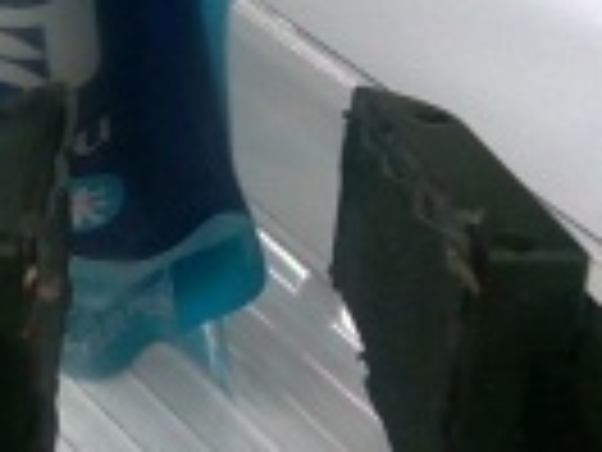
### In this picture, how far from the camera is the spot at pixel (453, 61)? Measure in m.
0.266 m

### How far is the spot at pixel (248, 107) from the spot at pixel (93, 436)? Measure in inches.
3.6 in

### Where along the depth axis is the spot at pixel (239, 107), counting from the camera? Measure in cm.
25.6 cm

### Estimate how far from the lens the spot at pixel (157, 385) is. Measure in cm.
22.4 cm

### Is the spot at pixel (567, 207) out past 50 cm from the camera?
no

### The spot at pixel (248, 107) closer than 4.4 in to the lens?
no

